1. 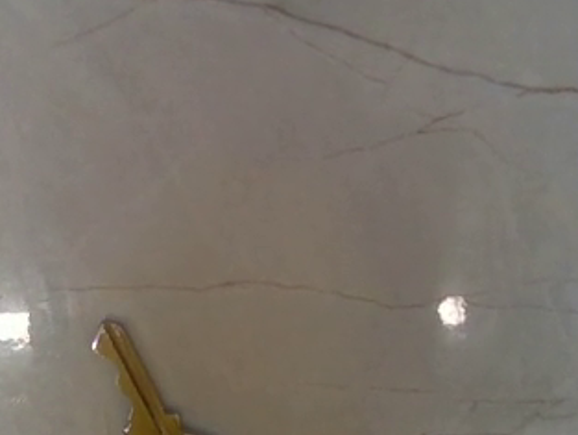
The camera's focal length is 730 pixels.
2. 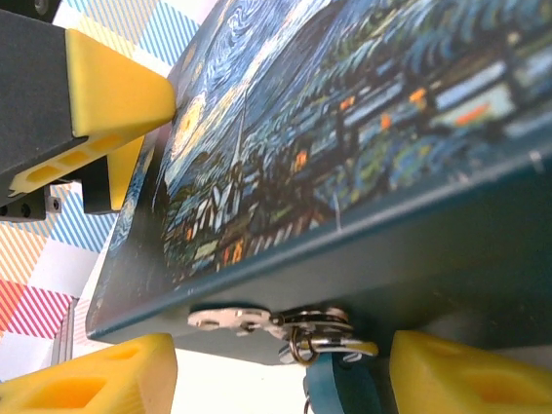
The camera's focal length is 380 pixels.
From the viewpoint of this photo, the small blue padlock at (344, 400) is 98 millimetres away.
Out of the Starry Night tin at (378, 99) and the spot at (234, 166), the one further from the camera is the spot at (234, 166).
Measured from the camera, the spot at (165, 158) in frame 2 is 125 millimetres away.
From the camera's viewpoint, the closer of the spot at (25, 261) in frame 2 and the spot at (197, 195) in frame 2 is the spot at (197, 195) in frame 2.
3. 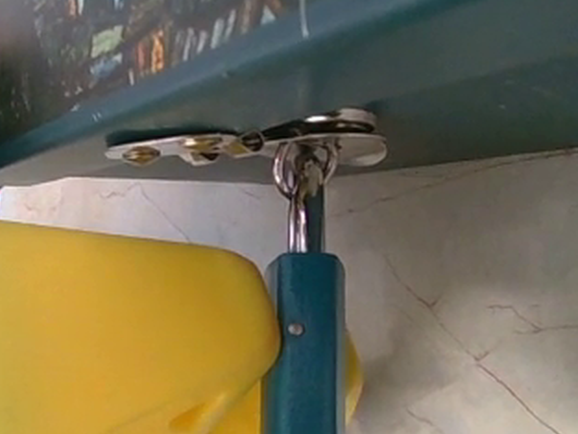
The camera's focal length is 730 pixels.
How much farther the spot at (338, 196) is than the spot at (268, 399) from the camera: 74 millimetres.
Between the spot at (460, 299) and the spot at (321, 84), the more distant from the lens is the spot at (460, 299).
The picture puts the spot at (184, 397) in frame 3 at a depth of 75 millimetres.
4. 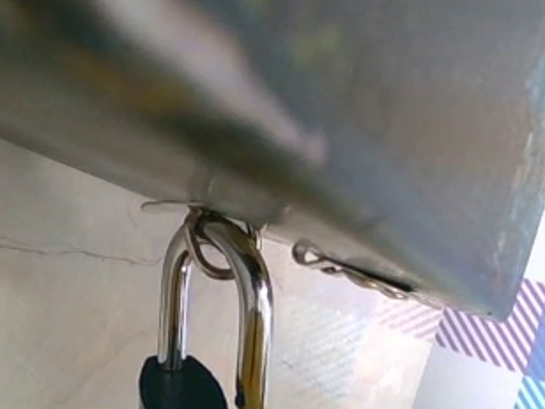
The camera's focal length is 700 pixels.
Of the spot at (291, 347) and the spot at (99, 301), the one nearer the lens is the spot at (99, 301).
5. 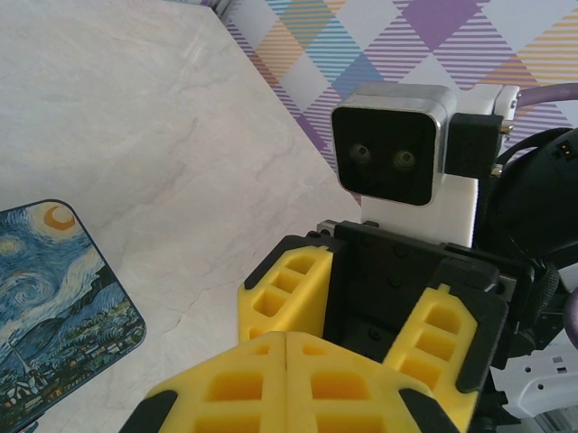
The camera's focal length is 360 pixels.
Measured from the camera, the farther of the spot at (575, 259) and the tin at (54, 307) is the tin at (54, 307).
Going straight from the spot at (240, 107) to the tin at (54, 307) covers 460 millimetres.
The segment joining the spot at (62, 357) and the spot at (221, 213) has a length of 269 millimetres.
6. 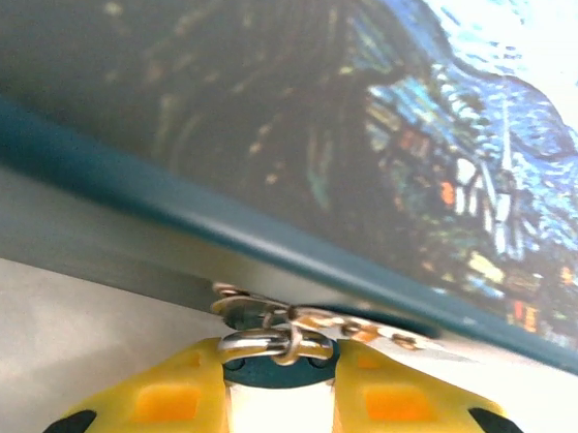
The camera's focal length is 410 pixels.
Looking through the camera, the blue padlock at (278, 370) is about 84 millimetres away.
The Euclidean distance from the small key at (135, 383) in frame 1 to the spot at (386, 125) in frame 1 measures 43 millimetres.
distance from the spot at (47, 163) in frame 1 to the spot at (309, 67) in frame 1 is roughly 30 millimetres
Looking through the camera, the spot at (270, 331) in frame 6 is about 81 millimetres away.
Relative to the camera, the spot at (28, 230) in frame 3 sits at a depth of 80 millimetres.
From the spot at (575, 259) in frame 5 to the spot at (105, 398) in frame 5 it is 344 millimetres.
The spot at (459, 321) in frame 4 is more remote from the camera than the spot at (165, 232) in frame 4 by 552 millimetres.
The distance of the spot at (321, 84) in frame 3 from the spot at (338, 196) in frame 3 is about 94 millimetres.
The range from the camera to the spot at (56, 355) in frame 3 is 72 millimetres.
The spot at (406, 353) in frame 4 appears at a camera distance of 528 millimetres.
